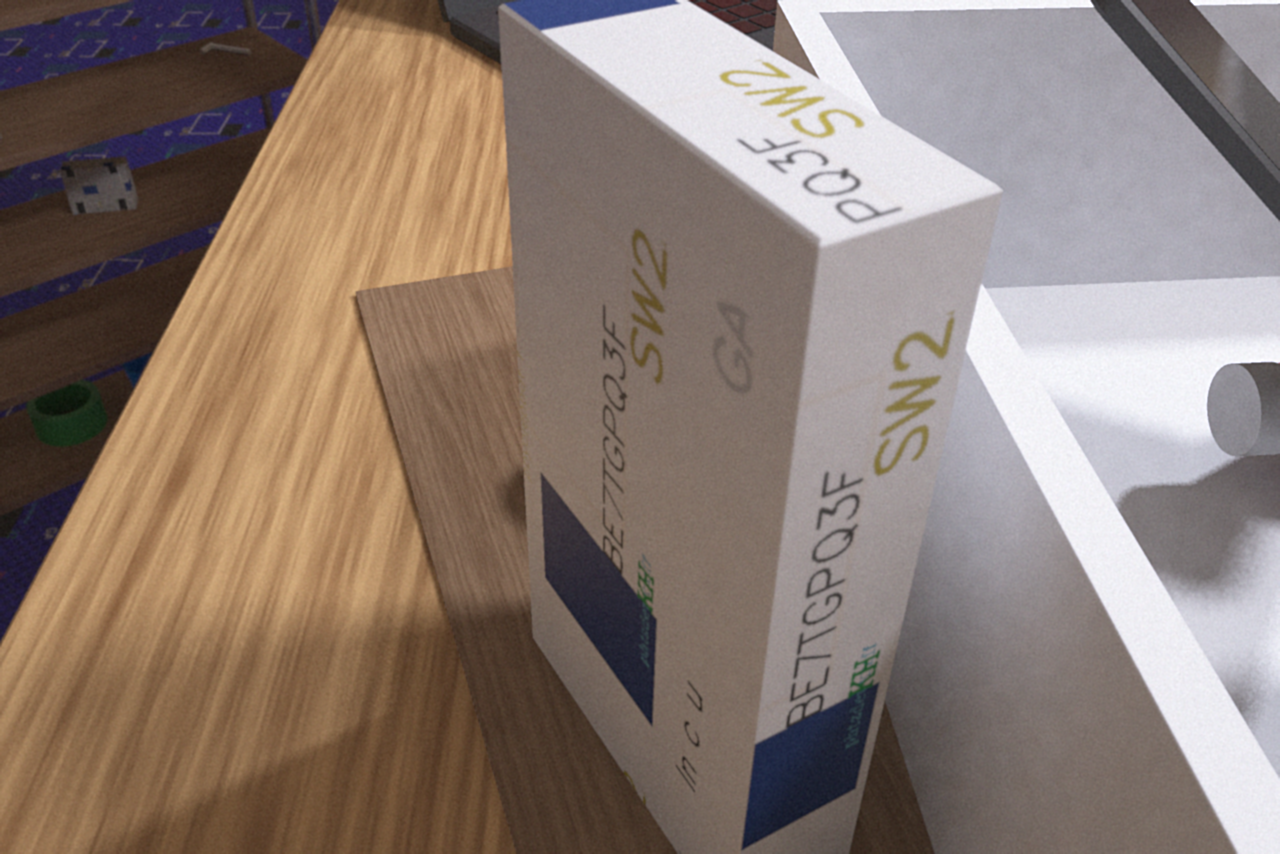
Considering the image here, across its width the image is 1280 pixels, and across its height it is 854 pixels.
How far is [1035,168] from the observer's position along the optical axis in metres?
0.466

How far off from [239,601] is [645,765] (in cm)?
14.2

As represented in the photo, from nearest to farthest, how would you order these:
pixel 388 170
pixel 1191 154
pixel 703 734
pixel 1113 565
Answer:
pixel 1113 565, pixel 703 734, pixel 1191 154, pixel 388 170

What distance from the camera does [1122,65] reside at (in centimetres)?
44.3

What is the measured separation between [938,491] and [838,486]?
3.57 inches

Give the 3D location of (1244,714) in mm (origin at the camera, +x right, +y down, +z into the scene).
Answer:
(167, 79, 332)

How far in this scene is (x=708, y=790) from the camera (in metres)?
0.267

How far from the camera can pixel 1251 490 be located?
1.327ft

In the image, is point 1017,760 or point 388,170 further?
point 388,170

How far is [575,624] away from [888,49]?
0.243m

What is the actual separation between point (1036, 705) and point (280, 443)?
280mm

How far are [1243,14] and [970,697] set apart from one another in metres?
0.303

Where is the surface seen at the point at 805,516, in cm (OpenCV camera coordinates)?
(2.8, 1.5, 20.2)

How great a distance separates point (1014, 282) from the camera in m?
0.499

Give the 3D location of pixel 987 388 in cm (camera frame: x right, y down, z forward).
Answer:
(7.2, -0.8, 25.1)

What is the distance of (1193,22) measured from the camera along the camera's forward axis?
360mm

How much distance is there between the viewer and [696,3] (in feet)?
2.388

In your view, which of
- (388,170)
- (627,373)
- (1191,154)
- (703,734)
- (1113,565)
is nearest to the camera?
(1113,565)

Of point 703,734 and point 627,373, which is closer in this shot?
point 627,373

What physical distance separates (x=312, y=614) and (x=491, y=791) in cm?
8.5

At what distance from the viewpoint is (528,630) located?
0.355 metres

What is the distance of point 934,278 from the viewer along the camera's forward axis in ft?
0.602

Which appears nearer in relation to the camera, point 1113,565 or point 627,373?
point 1113,565
